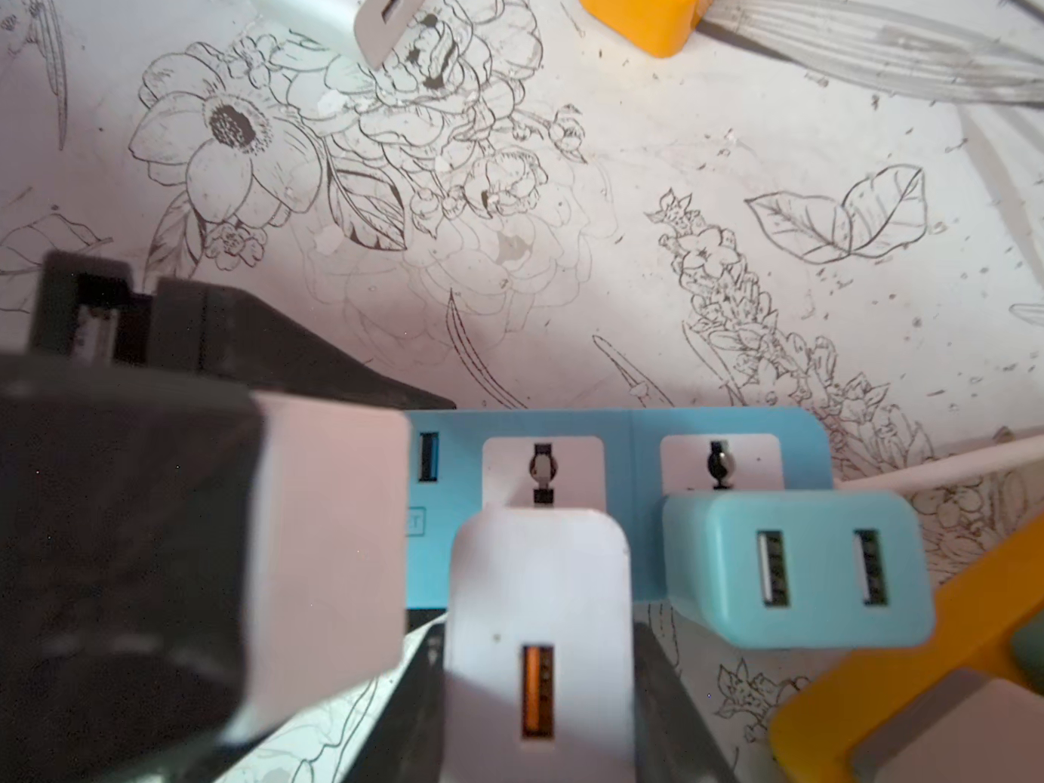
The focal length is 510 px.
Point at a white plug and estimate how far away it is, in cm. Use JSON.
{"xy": [537, 633], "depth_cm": 7.8}
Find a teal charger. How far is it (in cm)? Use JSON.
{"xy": [788, 567], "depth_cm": 9.2}
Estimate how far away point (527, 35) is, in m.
0.214
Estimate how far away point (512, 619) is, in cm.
7.8
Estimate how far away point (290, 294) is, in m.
0.196
